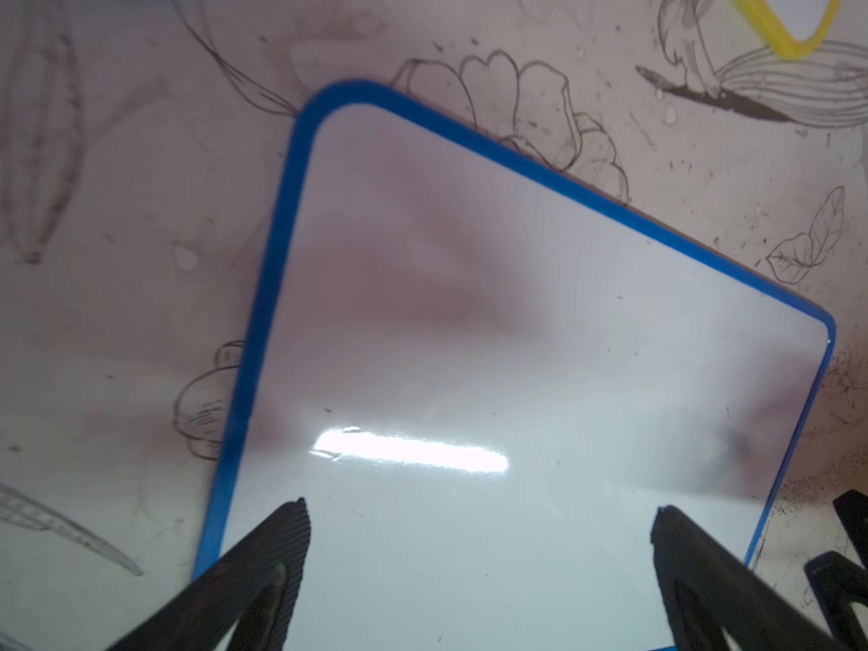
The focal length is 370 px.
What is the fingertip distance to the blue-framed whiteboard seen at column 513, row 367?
It measures 2.4 in.
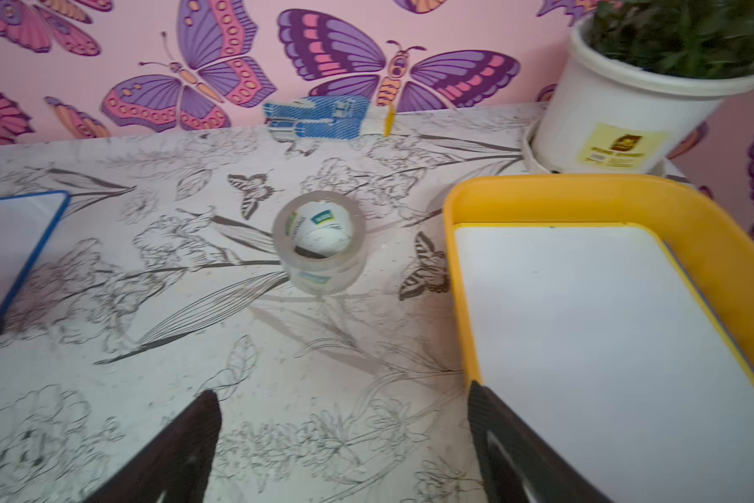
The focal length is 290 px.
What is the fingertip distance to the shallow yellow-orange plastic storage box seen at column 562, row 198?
It measures 12.8 in.
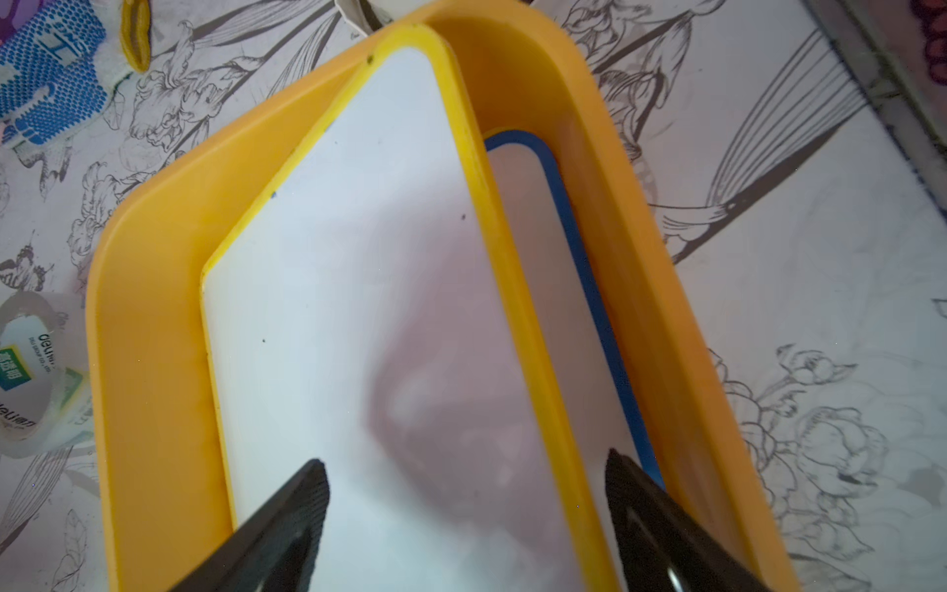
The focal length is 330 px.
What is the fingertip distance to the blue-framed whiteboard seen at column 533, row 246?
It measures 3.4 in.
